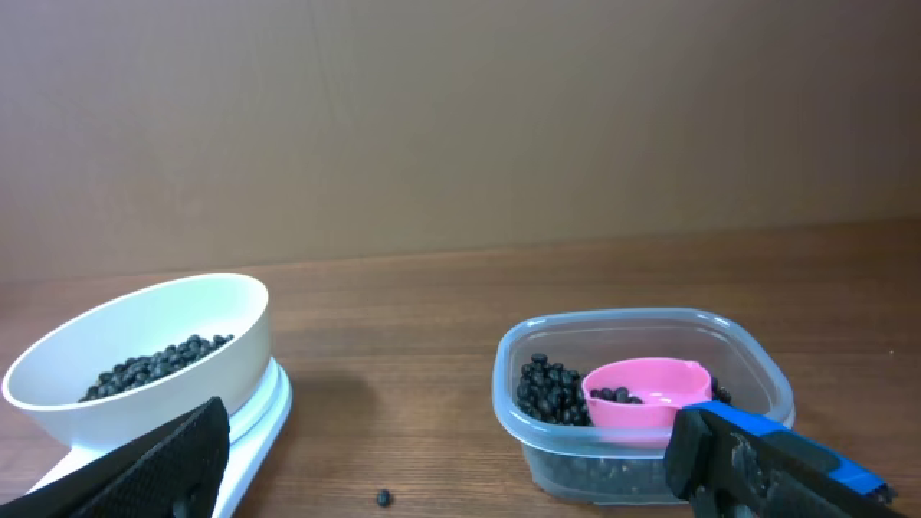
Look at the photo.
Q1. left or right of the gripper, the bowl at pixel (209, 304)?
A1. left

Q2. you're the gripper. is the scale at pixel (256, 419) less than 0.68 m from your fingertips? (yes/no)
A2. Yes

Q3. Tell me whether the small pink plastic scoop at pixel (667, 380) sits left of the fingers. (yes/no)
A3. No

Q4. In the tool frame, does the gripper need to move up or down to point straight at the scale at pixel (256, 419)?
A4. down

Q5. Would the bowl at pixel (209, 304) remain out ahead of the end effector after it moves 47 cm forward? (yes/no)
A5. No

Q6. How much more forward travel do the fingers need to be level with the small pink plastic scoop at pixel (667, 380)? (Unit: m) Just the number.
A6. 0.172

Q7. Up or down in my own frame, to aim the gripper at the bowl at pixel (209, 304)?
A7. down

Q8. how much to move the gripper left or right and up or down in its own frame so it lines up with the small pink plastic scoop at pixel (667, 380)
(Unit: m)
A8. right: 0.137, then down: 0.127

